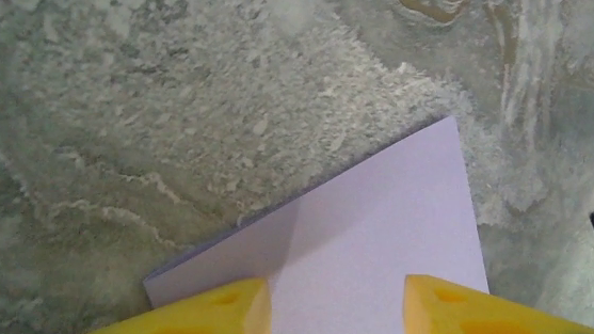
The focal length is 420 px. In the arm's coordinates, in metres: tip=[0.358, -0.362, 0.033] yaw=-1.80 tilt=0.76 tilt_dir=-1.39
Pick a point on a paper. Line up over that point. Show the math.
Paper: at (376, 237)
Spot straight below the gripper: (297, 276)
Offset right in the image: about 0.028 m
Offset up in the image: about 0.002 m
Image right, in the arm's axes = (cos(yaw), sin(yaw)) = (cos(-1.80), sin(-1.80)) = (-0.227, -0.974)
Image up, in the arm's axes = (-sin(yaw), cos(yaw)) = (0.974, -0.227)
Move = offset right * image right + offset up * image up = 0.028 * (-0.227, -0.974) + 0.002 * (0.974, -0.227) = (-0.004, -0.028) m
Goal = tip + move = (0.358, -0.362) + (-0.004, -0.028) = (0.354, -0.390) m
Distance to move = sqrt((-0.004)^2 + (-0.028)^2) = 0.028 m
Lined up already (within 0.02 m)? 0.028 >= 0.02, so no
